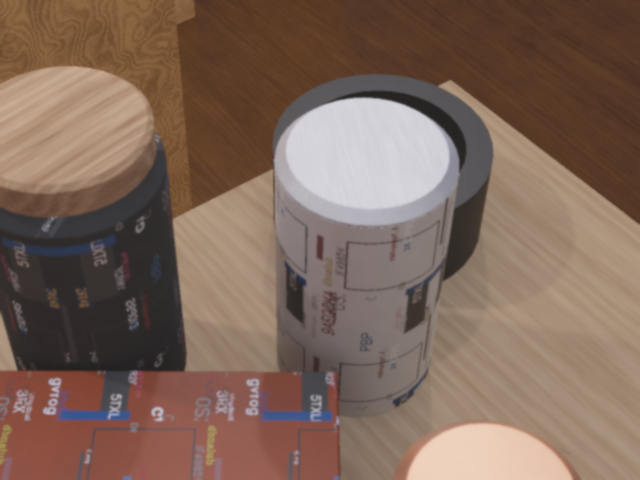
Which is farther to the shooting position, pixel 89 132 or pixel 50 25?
pixel 50 25

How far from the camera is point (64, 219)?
37.4cm

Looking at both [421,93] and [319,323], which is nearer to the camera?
[319,323]

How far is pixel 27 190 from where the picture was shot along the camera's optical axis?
0.363 meters

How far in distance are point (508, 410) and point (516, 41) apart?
1.611 metres

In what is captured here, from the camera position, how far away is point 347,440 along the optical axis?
0.463 m

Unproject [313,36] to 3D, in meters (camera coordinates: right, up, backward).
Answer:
(-0.011, 0.360, -2.003)

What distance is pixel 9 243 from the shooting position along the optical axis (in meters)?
0.381

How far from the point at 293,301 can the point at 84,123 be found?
4.14 inches

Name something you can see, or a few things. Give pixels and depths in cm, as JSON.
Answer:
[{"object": "jar", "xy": [86, 227], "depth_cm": 37.6}]

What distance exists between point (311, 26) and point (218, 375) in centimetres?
165.9

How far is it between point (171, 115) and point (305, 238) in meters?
0.596

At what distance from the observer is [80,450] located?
39.8 cm

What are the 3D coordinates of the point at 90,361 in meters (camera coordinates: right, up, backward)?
(-0.086, -0.045, -0.424)

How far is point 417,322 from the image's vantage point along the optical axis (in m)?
0.434

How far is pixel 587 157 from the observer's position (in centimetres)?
180.2

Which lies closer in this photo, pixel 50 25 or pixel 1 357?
pixel 1 357

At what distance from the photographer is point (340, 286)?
1.337ft
